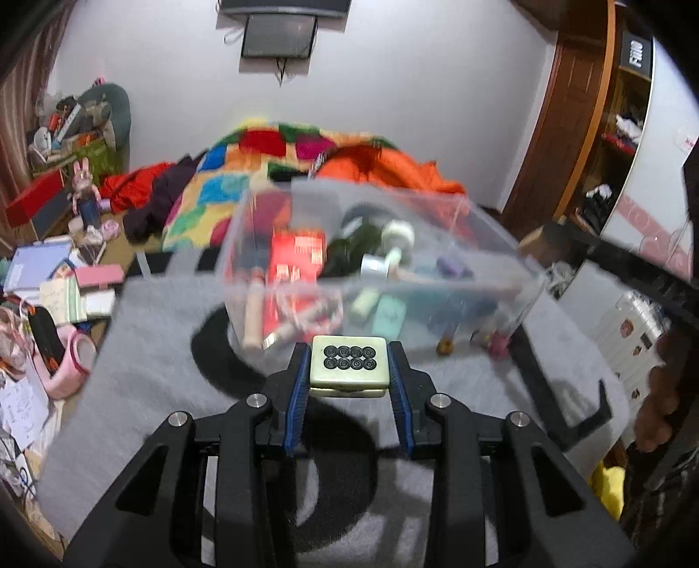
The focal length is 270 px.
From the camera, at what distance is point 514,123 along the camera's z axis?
1679 millimetres

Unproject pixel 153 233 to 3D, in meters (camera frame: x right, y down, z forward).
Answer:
(-0.617, -0.152, 0.672)

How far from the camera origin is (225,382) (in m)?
0.159

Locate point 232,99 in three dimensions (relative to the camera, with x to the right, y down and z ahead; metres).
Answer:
(-0.707, -1.101, 1.229)

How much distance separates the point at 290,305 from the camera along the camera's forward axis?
0.493 ft

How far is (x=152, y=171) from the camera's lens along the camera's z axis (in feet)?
2.687

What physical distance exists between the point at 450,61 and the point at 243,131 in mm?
1560

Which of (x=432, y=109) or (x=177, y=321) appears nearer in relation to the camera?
(x=177, y=321)

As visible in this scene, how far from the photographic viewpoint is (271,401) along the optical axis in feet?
0.255

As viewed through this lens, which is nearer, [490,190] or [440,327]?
[440,327]

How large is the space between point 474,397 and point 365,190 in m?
0.224

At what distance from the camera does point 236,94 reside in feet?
3.978

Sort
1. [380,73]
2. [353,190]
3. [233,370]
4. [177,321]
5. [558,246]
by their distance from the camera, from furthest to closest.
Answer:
[380,73] → [353,190] → [177,321] → [233,370] → [558,246]

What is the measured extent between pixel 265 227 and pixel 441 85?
6.160 feet

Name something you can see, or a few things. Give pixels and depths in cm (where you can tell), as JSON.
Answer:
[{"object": "grey blanket", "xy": [144, 349], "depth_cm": 16.2}, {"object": "clear plastic bin", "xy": [375, 301]}, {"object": "red packet", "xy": [297, 258], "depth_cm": 25.0}, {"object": "pale mahjong tile", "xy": [348, 365], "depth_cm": 11.1}]

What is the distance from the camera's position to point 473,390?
18.3 cm

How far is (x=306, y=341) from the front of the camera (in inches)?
6.94

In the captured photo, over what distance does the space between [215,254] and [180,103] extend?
1.613 meters
